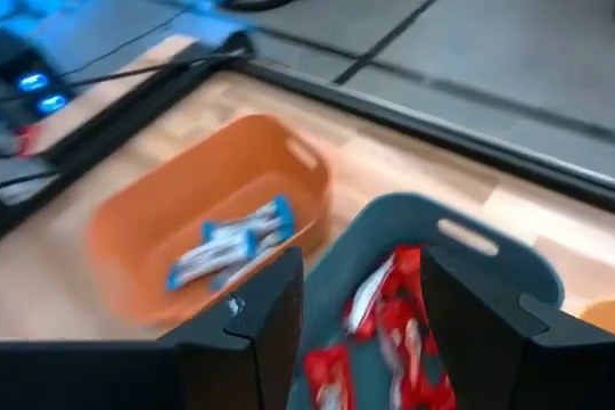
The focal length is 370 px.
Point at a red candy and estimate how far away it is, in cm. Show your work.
Position in the image: (327, 368)
Edge pixels: (308, 382), (350, 376)
Span in pixels = √((350 − 308)² + (382 − 376)²) = 42 px
Real span ≈ 3.1 cm
Depth = focal length × real span ÷ span in pixels = 370 × 3.1 ÷ 42 = 27.3 cm
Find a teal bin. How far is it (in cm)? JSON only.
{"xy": [398, 221], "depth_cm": 30.4}
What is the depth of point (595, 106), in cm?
157.2
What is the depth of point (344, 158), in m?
0.43
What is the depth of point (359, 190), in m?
0.40
